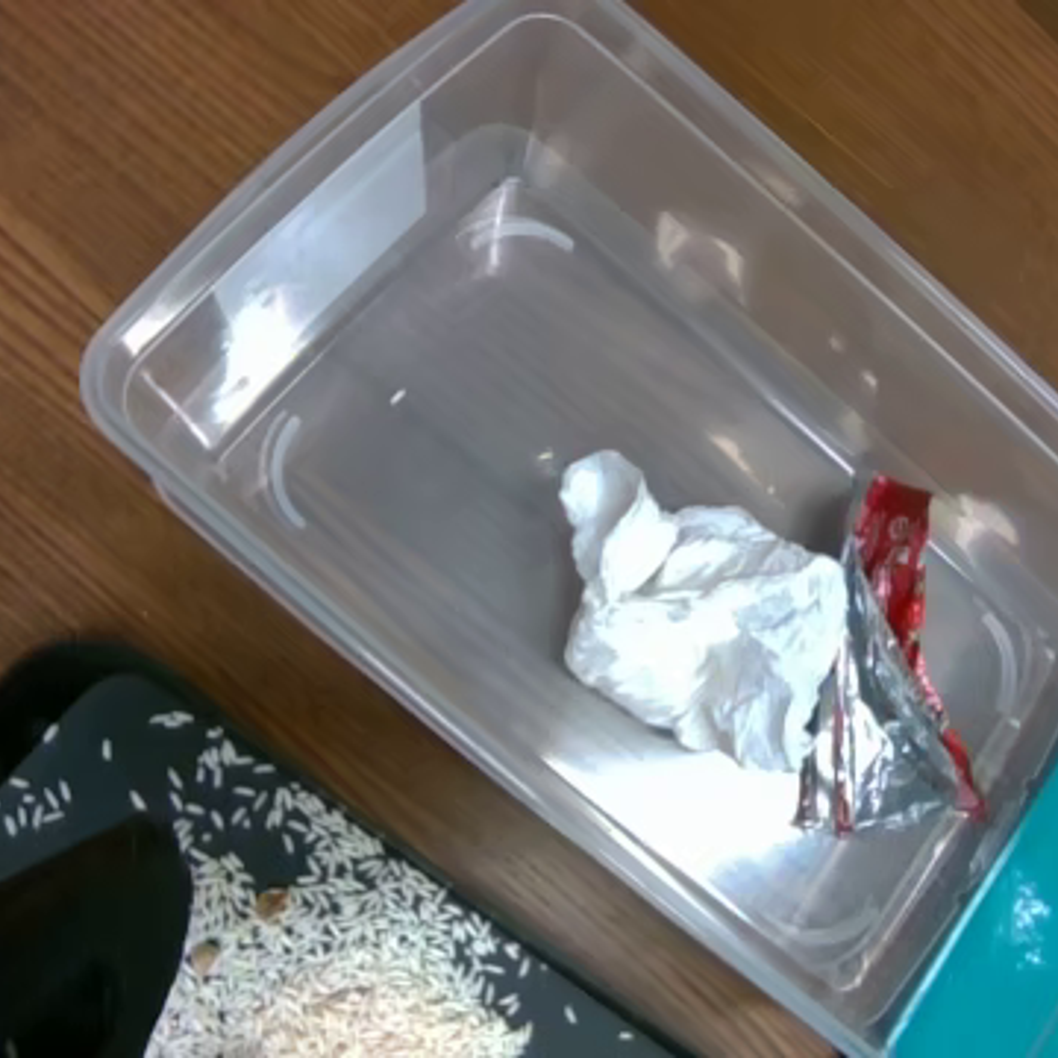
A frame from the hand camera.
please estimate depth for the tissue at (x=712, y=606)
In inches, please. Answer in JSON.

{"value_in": 12.4}

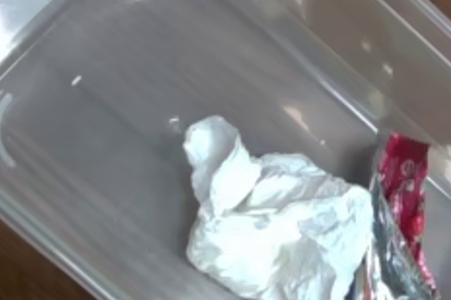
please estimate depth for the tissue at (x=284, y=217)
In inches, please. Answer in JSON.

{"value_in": 12.4}

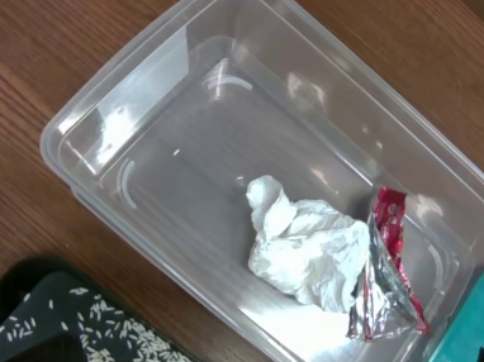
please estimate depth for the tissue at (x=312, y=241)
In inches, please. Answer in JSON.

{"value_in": 12.4}

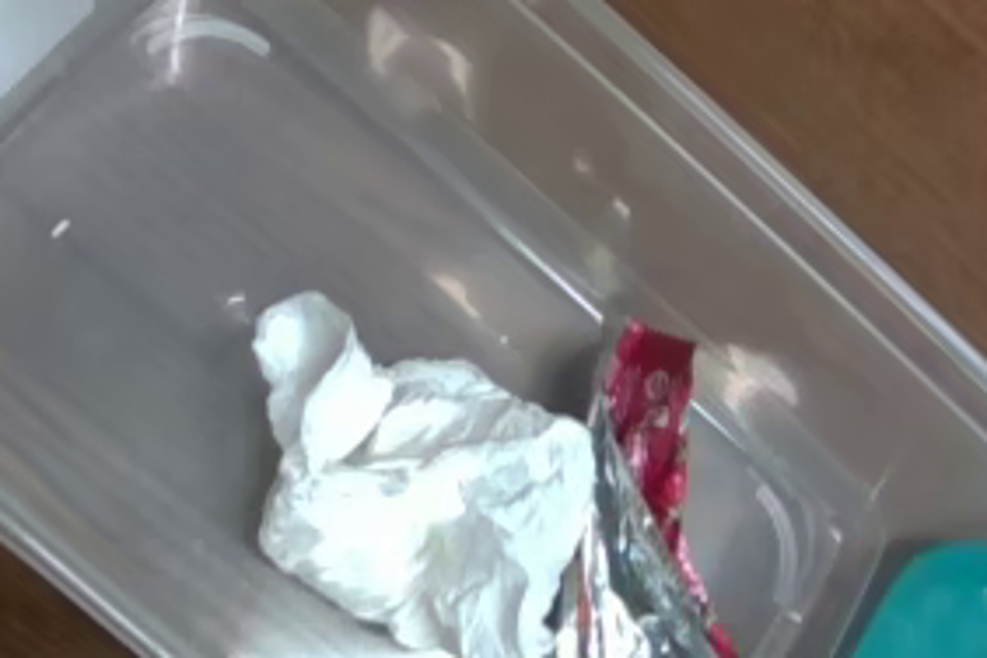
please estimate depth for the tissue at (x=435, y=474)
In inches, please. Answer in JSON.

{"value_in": 12.4}

